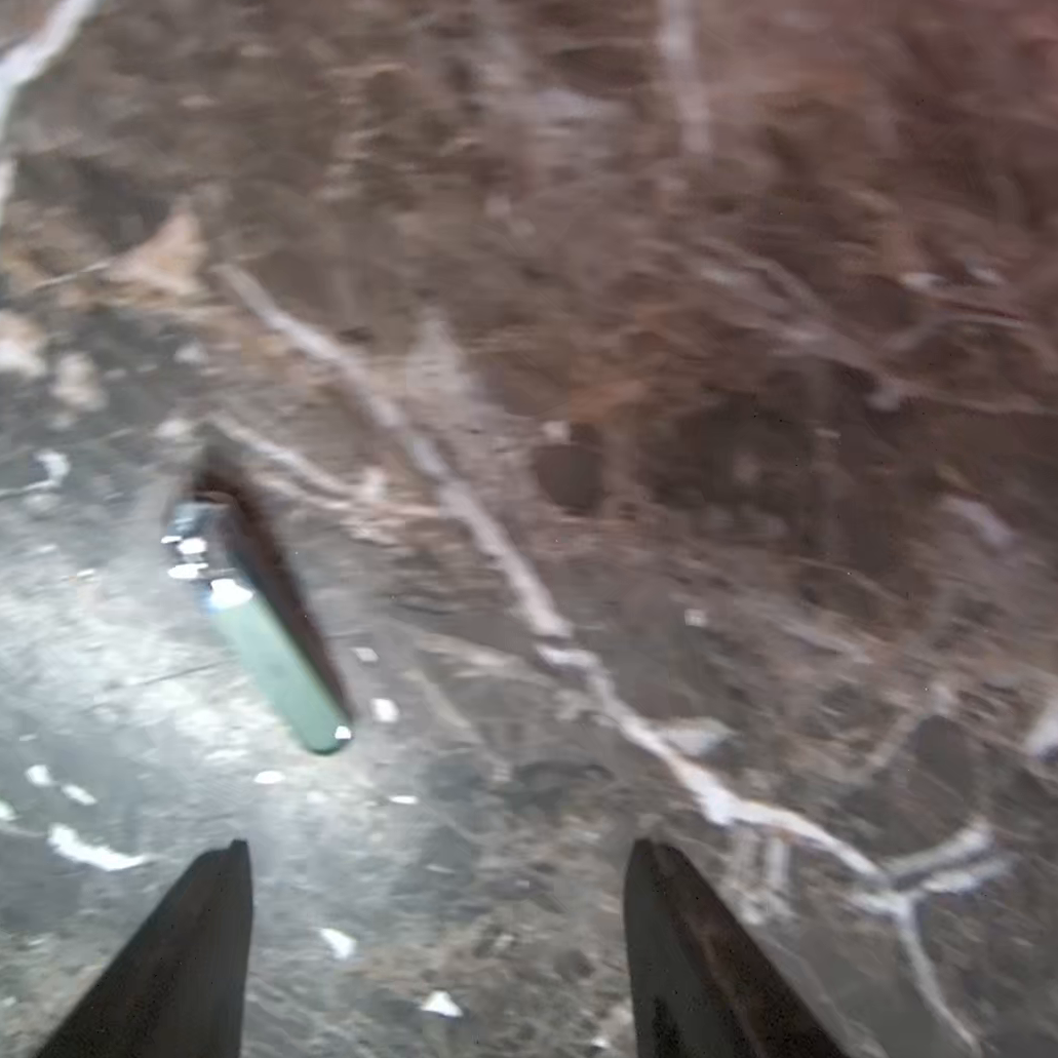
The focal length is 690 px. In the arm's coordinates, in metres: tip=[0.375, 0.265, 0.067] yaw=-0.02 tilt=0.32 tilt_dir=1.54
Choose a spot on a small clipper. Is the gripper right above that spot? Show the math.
Small clipper: pixel (223, 560)
Going straight down, the gripper lands at: (432, 712)
Offset right in the picture ≈ -0.042 m
Offset up in the picture ≈ 0.032 m
Picture right, in the arm's axes = (cos(yaw), sin(yaw)) = (cos(-0.02), sin(-0.02)) = (1.000, -0.020)
Picture up, in the arm's axes = (-sin(yaw), cos(yaw)) = (0.020, 1.000)
Move = offset right · picture right + offset up · picture up = -0.042 · (1.000, -0.020) + 0.032 · (0.020, 1.000) = (-0.041, 0.033) m
Goal = tip + move = (0.375, 0.265) + (-0.041, 0.033) = (0.334, 0.298) m
Length of the move = √((-0.041)² + 0.033²) = 0.053 m
Lined up (within 0.02 m)? 0.053 ≥ 0.02, so no
